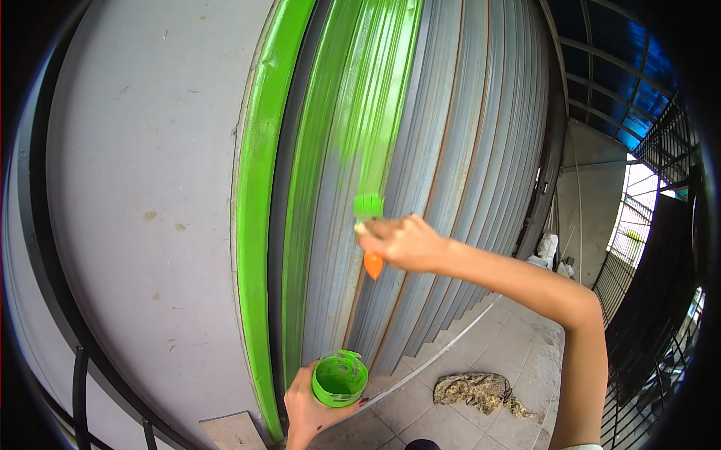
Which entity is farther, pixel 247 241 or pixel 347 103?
pixel 347 103

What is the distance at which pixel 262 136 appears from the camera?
20.5 centimetres

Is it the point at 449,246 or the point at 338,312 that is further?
the point at 338,312

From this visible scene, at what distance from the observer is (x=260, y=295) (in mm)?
277

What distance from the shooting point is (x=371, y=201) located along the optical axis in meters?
0.394

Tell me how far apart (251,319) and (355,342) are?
46.3 cm

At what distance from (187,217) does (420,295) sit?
2.210 ft

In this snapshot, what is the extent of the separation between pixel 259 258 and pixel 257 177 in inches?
3.81

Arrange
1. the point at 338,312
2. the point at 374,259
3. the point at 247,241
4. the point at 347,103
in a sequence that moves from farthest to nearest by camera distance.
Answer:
the point at 338,312, the point at 347,103, the point at 374,259, the point at 247,241

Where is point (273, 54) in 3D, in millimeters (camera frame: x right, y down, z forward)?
(-85, -179, 168)

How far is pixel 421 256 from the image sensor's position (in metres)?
0.275

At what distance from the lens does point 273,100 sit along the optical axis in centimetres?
19.5

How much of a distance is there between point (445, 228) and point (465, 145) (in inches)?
9.53

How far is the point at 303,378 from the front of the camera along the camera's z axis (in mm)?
285

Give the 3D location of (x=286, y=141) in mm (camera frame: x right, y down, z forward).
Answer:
(-92, -119, 273)

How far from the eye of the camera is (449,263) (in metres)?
0.265

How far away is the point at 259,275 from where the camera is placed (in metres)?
0.267

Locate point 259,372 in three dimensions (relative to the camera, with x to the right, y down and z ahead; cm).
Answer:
(-17.1, 24.4, 32.3)

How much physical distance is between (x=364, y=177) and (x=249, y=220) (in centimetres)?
21.9

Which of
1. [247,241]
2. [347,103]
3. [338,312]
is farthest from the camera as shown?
[338,312]

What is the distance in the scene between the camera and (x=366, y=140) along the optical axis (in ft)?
1.210

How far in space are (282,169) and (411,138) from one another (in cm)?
29.4

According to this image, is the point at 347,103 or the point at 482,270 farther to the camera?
the point at 347,103
